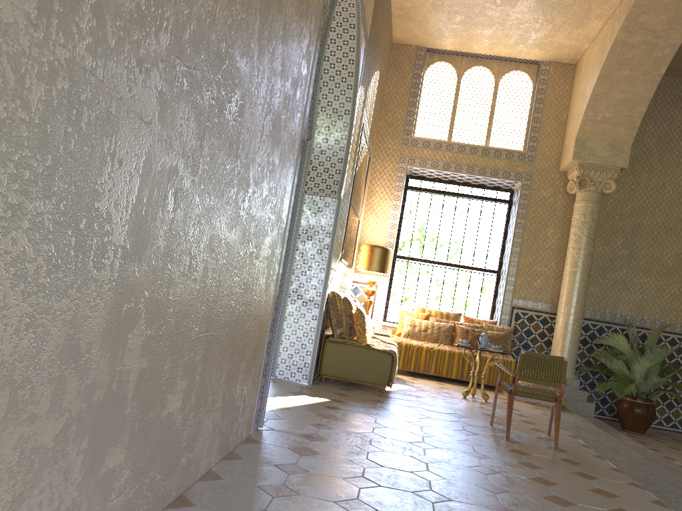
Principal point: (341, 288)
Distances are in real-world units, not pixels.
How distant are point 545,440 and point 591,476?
1653mm

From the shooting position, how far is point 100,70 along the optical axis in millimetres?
2279

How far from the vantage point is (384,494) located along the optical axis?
4.81 m

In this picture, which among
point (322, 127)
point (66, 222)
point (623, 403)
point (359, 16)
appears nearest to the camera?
point (66, 222)

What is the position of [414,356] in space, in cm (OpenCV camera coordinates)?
(164, 153, 1317)

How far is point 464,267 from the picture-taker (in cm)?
1537

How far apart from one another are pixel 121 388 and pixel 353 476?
2.77 metres

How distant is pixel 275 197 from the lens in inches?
212

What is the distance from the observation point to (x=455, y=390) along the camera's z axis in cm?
1194

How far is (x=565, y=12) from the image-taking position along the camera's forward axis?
1205cm

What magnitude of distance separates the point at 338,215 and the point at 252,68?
563cm

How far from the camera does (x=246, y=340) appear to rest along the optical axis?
5.16 m

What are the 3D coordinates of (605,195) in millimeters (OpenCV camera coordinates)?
(6333, -2236, 14142)

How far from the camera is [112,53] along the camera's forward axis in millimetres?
2342

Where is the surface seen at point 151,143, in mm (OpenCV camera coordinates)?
(-899, -689, 2799)

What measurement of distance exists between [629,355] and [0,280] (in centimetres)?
1277

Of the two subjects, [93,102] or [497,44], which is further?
[497,44]

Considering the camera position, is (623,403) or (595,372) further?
(595,372)

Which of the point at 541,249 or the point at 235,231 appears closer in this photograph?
the point at 235,231

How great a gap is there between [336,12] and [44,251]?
25.0 feet

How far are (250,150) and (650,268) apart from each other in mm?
12514

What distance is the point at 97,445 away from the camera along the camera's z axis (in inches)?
108

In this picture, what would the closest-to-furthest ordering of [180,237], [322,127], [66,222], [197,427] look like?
[66,222] → [180,237] → [197,427] → [322,127]
